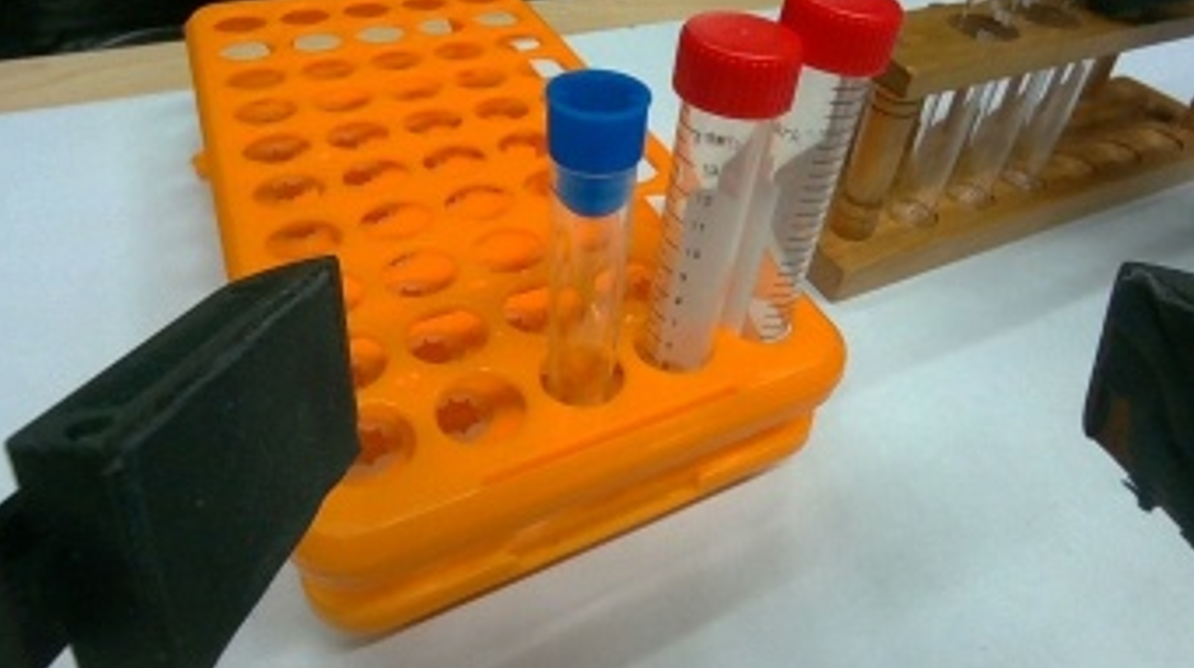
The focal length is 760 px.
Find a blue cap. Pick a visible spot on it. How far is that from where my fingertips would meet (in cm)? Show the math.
Where the fingertips would meet: pixel (712, 310), depth ≈ 11.4 cm
Blue cap: pixel (600, 99), depth ≈ 12.0 cm
Ahead = object depth - fingertip depth = 12.0 - 11.4 = 0.6 cm
Right of the fingertips ≈ -1.7 cm
Down from the fingertips ≈ -3.3 cm
Total distance = √(ahead² + right² + down²) = √(0.6² + (-1.7)² + (-3.3)²) = 3.8 cm
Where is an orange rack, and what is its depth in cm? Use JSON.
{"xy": [372, 162], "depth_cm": 21.8}
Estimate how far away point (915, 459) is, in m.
0.211
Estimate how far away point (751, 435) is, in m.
0.168
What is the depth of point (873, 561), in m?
0.187
